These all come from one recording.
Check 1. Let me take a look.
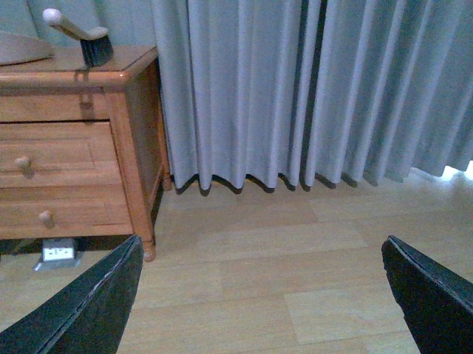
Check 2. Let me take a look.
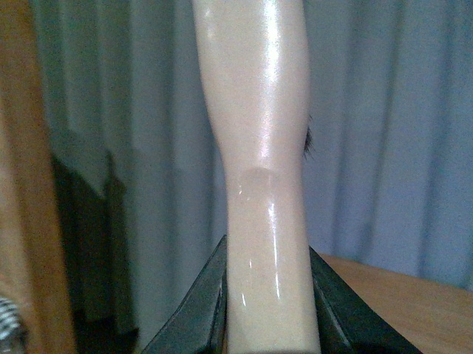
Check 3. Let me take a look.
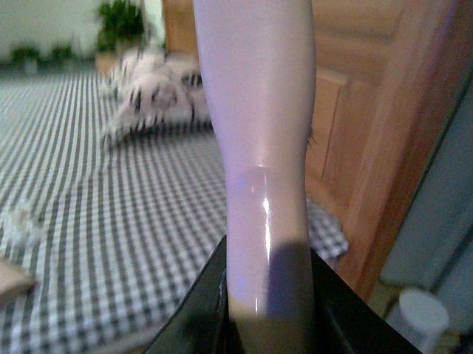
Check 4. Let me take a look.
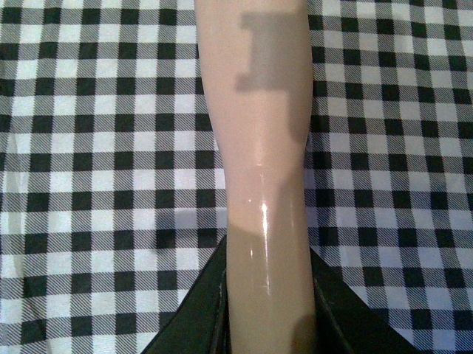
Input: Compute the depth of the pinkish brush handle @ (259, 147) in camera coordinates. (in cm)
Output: 8.2 cm or so.
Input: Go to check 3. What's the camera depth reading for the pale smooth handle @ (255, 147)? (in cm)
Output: Roughly 8.3 cm from the viewpoint.
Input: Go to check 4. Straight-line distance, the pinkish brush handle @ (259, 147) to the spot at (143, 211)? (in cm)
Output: Close to 8.3 cm.
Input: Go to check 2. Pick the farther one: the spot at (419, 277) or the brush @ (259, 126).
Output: Farther: the spot at (419, 277)
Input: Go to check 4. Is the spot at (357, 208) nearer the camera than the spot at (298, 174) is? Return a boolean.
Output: false
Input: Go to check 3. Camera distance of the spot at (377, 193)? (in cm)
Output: Depth: 43.2 cm.
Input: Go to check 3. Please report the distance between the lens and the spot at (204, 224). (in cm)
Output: About 50.8 cm.
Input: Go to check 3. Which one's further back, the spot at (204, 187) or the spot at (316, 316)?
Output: It would be the spot at (204, 187).
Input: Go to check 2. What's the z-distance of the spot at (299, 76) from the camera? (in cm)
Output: About 9.1 cm.
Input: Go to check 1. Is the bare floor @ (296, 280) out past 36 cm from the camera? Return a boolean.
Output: true
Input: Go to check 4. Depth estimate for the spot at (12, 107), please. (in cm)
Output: Roughly 14.5 cm.
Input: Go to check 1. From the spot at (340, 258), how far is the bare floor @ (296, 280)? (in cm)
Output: Approximately 16.2 cm.
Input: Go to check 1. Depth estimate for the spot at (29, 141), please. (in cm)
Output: Its depth is about 58.7 cm.
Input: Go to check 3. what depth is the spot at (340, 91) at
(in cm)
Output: Depth: 47.3 cm.
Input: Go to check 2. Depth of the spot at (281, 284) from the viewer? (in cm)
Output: The depth is 7.2 cm.
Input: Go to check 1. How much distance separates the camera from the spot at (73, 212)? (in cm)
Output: The camera is 67.7 cm from the spot at (73, 212).
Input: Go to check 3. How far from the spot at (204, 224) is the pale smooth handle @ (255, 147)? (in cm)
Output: Best guess: 43.8 cm.
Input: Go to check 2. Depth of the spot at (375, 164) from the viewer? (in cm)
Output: The depth is 59.1 cm.
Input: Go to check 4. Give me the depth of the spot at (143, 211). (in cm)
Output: Maybe 14.3 cm.
